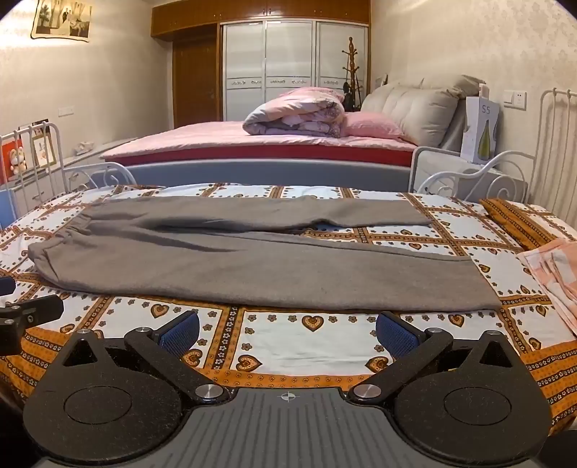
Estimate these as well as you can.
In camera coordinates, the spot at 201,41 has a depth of 336.8 centimeters.
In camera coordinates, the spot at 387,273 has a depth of 40.4 centimeters.
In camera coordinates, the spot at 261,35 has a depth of 305.6 centimeters.
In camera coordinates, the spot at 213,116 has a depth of 400.3 centimeters.
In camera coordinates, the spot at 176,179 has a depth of 134.4 centimeters.
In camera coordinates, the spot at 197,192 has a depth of 75.8 centimeters.
